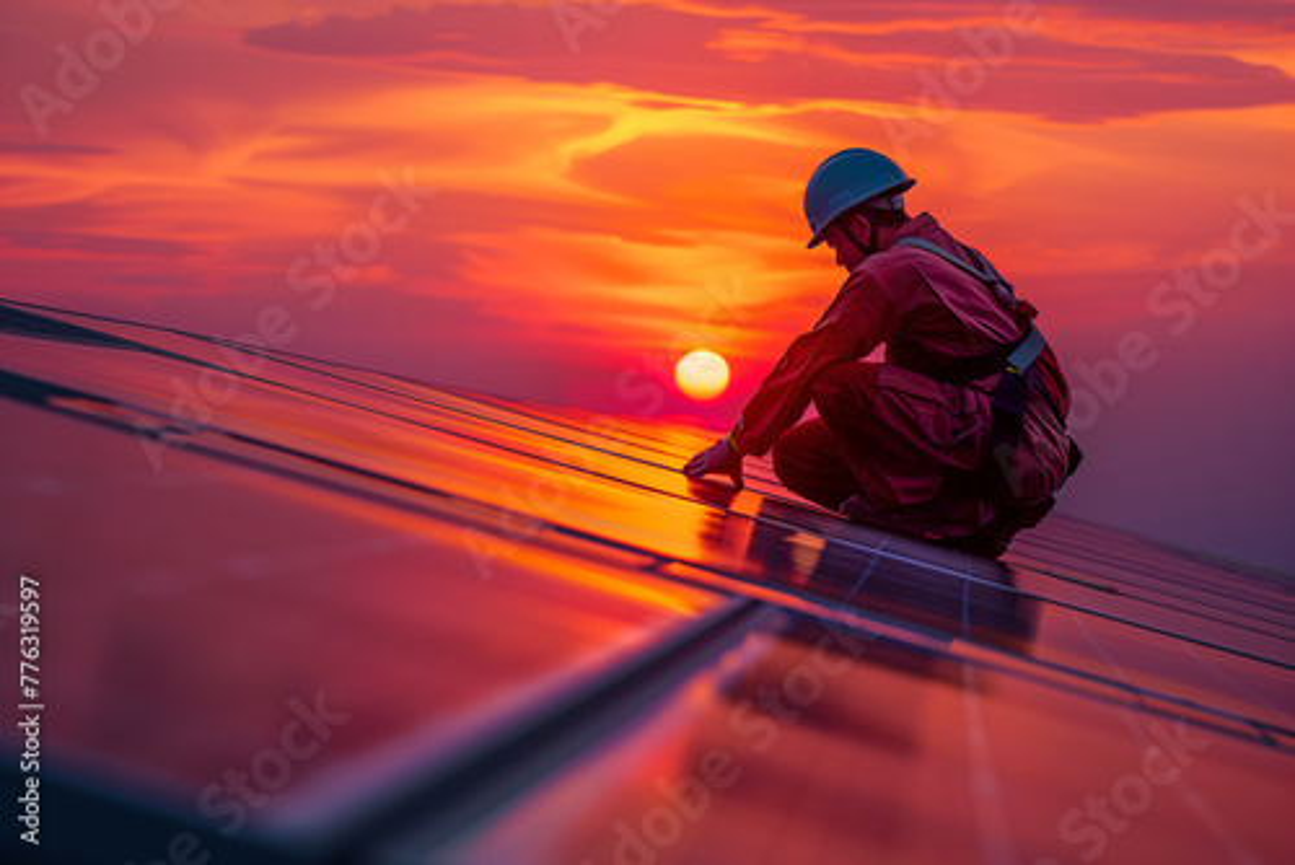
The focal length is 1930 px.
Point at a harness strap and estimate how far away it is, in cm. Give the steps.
Pixel: (977, 273)
Edge pixels: (900, 239), (1019, 301)
Span in pixels = √((1019 − 900)² + (301 − 239)²) = 134 px
Actual span ≈ 33.2 cm
Distance from the camera = focal length × actual span / span in pixels = 1930 × 33.2 / 134 = 478.2 cm
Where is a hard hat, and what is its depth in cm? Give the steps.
Pixel: (853, 187)
Edge pixels: (806, 208), (902, 169)
Span in pixels = √((902 − 806)² + (208 − 169)²) = 104 px
Actual span ≈ 26.3 cm
Distance from the camera = focal length × actual span / span in pixels = 1930 × 26.3 / 104 = 488.1 cm
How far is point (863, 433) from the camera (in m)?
4.835
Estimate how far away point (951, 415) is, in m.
4.680
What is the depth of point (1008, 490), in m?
4.707
